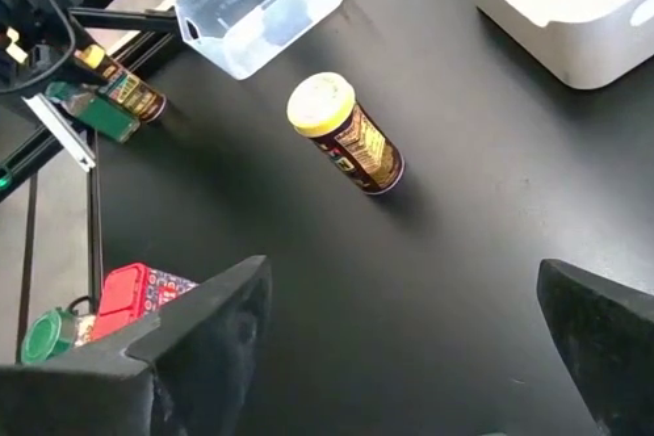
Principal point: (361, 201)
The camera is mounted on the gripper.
(1) Tell me where the yellow-lidded spice jar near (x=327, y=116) is, measured from the fingertips: x, y, z in meters, camera axes x right, y down, z forward.
Solution: (-0.038, -0.079, 0.184)
